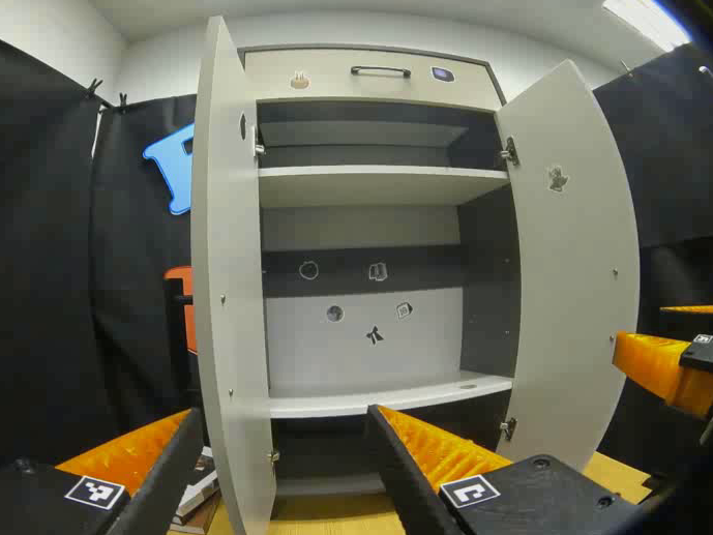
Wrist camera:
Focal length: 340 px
Quick one: depth of the point at 297,342?

650 millimetres.

How much greater is the camera distance to the point at 36,207 than to the point at 223,245?

295 millimetres.

the depth at the point at 208,117?

212 millimetres.

Can you estimate how far the point at 208,117 is from the point at 297,342?

534 millimetres.

I'd like the distance from the camera to the point at 235,505.

204 millimetres.

What is the distance between the camera and the point at 263,350?

411 millimetres.

Estimate depth: the point at 205,359.

206 millimetres.

